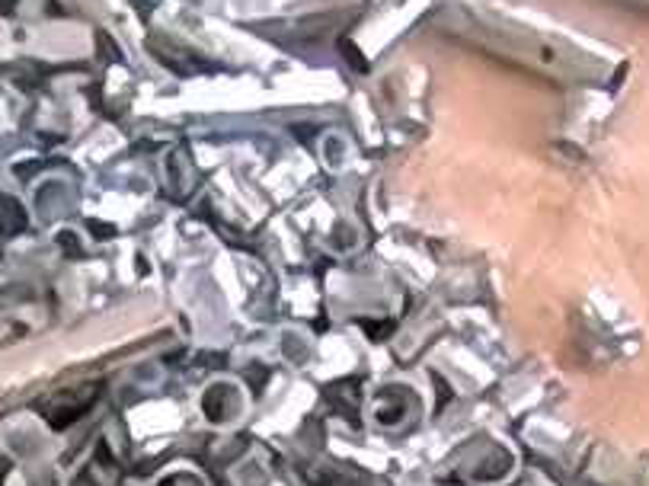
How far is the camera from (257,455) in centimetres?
33.6

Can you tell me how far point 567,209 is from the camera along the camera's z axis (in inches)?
16.06

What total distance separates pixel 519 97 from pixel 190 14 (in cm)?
6.8

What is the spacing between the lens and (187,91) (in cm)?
39.5

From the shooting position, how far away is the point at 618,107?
418 mm

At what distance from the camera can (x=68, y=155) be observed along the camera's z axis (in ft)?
1.272

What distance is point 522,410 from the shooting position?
1.220ft

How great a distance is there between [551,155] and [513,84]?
18 millimetres

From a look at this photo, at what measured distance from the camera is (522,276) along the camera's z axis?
0.399 metres

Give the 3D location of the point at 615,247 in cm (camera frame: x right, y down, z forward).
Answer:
(5.6, 0.1, 40.3)

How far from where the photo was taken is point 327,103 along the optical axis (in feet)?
1.334

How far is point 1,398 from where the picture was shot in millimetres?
323

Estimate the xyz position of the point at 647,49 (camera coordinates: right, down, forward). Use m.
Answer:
(0.066, -0.039, 0.425)

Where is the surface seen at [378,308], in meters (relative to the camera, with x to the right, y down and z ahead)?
(0.010, 0.012, 0.378)

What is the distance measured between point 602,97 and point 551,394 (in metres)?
0.070

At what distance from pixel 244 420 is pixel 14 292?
0.046m

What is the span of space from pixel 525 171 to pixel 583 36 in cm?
3.2
